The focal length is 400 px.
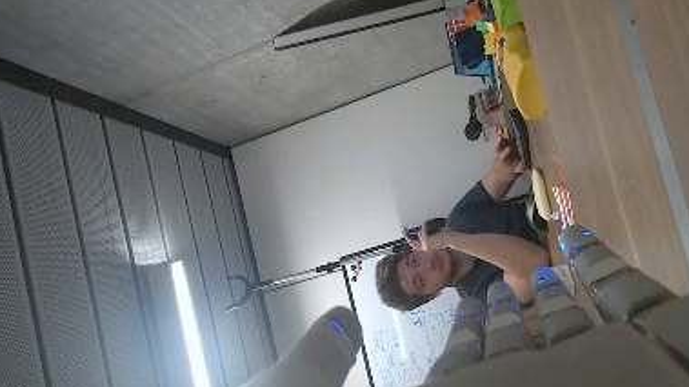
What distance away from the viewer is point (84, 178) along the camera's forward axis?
5.763ft

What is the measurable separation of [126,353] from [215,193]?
1.00m

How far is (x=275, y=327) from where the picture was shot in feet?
8.20

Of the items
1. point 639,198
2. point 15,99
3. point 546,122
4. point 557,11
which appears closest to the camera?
point 639,198

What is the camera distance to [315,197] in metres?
2.52

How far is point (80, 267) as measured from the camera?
161.0 centimetres

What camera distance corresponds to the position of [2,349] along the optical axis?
130.4 cm

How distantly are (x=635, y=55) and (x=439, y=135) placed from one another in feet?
6.97

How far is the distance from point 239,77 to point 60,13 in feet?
2.19

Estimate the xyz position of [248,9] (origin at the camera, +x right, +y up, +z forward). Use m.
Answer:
(-0.330, 0.600, 1.641)

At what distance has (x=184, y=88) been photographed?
6.658 ft

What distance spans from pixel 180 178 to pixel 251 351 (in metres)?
0.93

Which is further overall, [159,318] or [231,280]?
[231,280]

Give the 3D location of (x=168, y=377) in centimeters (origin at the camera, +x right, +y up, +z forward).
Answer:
(-72.8, -72.0, 175.8)

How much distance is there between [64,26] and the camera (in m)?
1.56

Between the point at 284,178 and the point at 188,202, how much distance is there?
1.916ft

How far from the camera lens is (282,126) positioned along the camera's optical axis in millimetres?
2654

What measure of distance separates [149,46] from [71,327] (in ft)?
3.19

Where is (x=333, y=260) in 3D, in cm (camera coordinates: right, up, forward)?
(-5.2, -37.8, 242.1)

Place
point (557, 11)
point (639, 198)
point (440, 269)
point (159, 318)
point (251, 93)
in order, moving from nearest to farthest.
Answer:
1. point (639, 198)
2. point (557, 11)
3. point (440, 269)
4. point (159, 318)
5. point (251, 93)

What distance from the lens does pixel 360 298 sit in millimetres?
2073

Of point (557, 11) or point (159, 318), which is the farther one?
point (159, 318)
